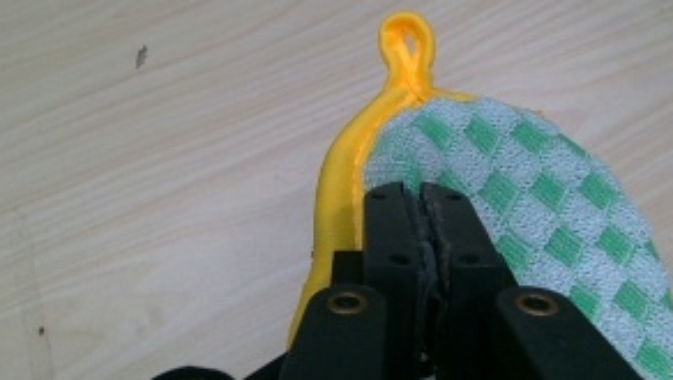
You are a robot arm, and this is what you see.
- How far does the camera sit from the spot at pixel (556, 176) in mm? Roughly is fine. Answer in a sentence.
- Relative to the camera, the spot at pixel (556, 176) sits at a depth of 147 mm.
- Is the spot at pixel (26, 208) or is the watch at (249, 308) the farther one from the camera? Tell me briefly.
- There isn't a watch in this view.
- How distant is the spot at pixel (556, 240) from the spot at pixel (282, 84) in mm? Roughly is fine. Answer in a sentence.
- The spot at pixel (282, 84) and the spot at pixel (556, 240) sit about 172 mm from each other.
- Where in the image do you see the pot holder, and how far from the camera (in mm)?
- (538, 190), 144 mm
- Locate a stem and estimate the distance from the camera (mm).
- I don't see a stem.
